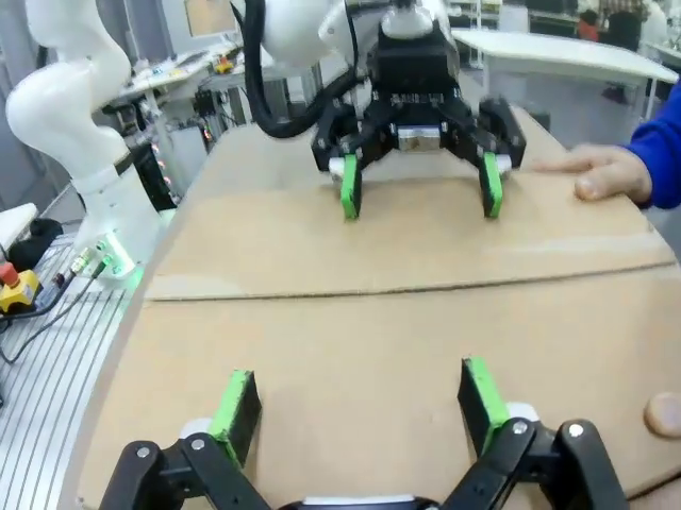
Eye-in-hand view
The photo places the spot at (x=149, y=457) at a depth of 85 mm.
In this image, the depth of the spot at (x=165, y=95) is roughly 1844 mm.
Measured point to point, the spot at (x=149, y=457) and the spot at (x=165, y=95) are 2227 mm apart.
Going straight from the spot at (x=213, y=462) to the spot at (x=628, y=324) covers 196 mm.
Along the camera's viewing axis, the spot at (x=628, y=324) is 161 mm out.
